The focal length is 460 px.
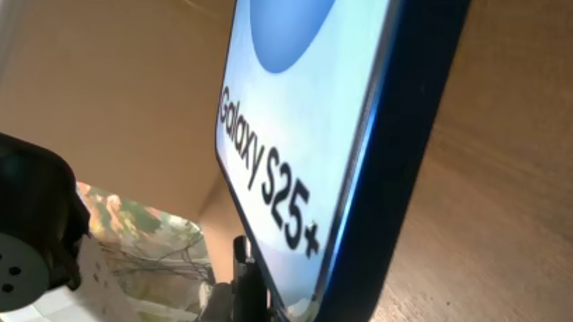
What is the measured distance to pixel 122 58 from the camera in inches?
32.03

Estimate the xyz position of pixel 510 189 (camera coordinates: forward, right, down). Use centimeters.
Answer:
(37.6, 17.9, 2.2)

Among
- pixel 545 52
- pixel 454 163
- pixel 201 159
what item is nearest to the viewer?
pixel 545 52

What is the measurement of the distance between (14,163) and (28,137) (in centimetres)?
63.9

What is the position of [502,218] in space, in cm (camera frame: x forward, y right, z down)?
(37.3, 17.1, 4.5)

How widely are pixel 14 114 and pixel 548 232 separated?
84.4cm

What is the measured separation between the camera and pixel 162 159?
36.12 inches

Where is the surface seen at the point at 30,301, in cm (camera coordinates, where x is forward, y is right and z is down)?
(26.2, -15.1, 8.3)

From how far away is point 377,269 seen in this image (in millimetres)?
51

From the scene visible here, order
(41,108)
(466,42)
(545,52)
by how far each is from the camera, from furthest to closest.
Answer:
(41,108) > (466,42) > (545,52)

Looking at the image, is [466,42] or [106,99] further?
[106,99]

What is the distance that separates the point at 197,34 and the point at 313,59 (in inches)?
32.28

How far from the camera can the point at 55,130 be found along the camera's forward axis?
83.7 centimetres

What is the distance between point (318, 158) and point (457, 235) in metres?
0.382

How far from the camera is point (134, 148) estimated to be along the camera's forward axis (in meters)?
0.892

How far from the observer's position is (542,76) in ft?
1.275

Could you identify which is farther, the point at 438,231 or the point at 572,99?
the point at 438,231

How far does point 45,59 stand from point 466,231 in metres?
0.738

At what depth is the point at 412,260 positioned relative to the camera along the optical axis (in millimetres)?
437

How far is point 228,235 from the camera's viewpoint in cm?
80.7

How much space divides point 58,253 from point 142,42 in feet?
2.036

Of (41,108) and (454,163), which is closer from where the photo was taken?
(454,163)

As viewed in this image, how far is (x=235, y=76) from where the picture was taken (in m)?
0.102
